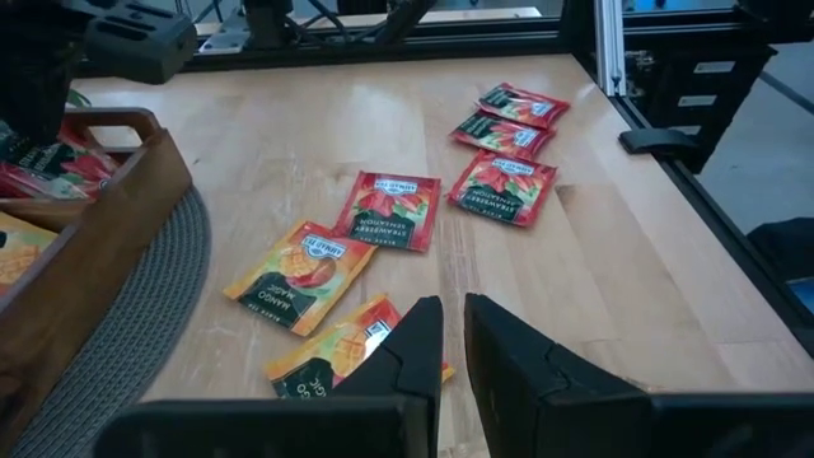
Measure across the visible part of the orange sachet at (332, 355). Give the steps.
Physical size ≈ 7.4 cm
Edge pixels: (276, 392), (399, 313)
Apparent size = √((399 - 276)² + (392 - 313)²) = 146 px
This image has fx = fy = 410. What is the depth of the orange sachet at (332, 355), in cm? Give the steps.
Depth = focal length · physical size / apparent size = 410 · 7.4 / 146 = 20.8 cm
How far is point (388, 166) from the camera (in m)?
0.34
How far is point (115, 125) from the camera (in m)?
0.29
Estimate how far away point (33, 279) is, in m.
0.20
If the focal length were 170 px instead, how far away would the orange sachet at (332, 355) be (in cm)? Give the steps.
Depth = focal length · physical size / apparent size = 170 · 7.4 / 146 = 8.6 cm
